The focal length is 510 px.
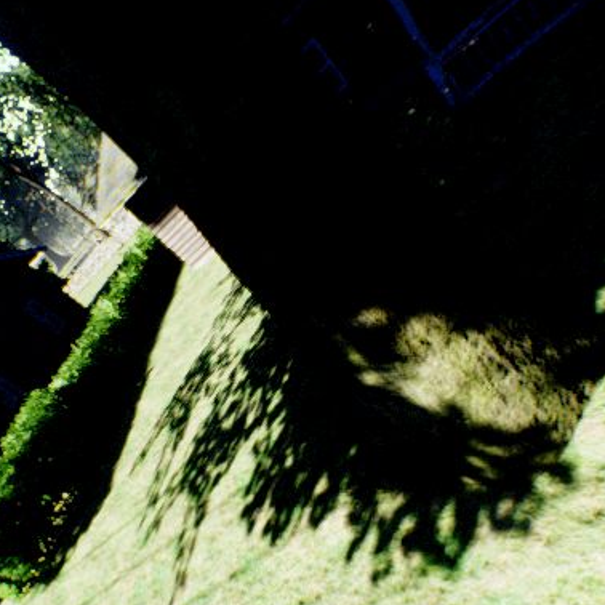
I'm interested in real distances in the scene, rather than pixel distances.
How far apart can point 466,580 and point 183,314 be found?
45.0ft

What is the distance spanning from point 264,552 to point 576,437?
3851 millimetres

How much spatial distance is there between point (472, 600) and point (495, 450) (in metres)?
1.25

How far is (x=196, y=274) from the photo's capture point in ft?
62.8

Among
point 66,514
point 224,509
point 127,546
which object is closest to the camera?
point 224,509

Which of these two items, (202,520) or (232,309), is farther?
(232,309)

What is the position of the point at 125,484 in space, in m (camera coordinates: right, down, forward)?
(-3.92, 4.02, 10.67)

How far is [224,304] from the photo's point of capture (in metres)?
14.2

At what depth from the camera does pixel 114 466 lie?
1188 cm

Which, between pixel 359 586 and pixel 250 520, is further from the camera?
pixel 250 520

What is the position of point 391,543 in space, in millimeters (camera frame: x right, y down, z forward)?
(888, 2450, 4966)

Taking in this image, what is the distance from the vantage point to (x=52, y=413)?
490 inches

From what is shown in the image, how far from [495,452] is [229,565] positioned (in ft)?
13.2

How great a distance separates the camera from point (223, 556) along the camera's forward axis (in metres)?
6.64

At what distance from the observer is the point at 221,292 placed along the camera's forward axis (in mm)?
15216

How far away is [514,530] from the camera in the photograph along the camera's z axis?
13.9 feet

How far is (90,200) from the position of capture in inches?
2190

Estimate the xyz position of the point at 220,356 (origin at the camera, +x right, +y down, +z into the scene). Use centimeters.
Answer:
(-196, 130, 1182)

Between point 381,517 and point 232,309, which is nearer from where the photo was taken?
point 381,517

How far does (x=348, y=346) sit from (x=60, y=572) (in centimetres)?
977

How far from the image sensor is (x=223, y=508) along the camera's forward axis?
7444 millimetres

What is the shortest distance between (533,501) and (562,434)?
64 centimetres

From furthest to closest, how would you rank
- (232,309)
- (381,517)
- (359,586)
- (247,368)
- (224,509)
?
(232,309) > (247,368) > (224,509) > (381,517) > (359,586)
